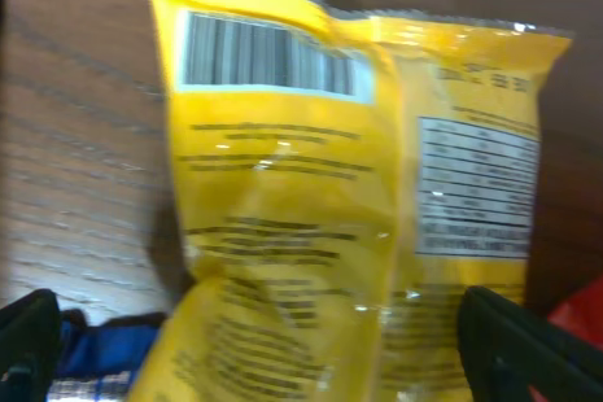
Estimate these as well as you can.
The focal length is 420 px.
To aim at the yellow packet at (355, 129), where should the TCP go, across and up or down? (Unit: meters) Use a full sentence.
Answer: Lining up the fingers on the yellow packet means moving them 0.022 m right and 0.041 m up.
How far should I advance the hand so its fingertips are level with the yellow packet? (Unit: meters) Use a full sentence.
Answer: The forward distance from the fingertips along the tool axis to the yellow packet is 0.013 m.
